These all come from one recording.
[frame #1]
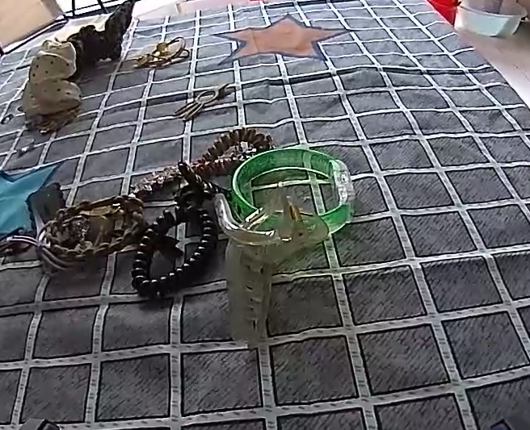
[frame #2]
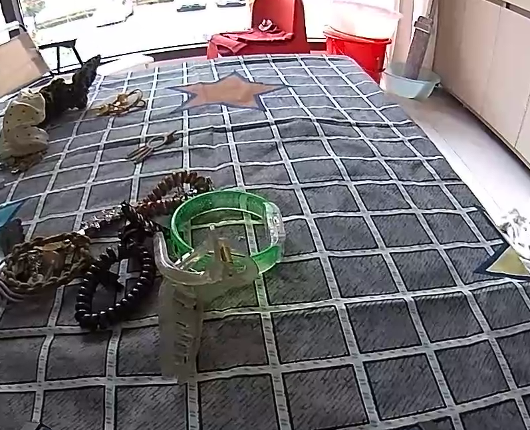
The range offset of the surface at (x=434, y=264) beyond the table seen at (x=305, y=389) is 0.070 m.
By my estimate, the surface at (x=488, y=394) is 0.179 m from the camera.
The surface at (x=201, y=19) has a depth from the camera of 2.053 m.
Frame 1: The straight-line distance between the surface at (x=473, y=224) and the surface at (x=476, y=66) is 0.238 m.
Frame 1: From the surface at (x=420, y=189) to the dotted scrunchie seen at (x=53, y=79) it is 0.355 m.
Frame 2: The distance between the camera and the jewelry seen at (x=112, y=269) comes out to 0.256 m.
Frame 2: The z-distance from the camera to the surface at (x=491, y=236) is 0.282 m.
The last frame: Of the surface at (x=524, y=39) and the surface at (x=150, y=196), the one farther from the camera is the surface at (x=524, y=39).
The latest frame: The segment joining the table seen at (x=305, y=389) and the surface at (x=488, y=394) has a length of 0.101 m.
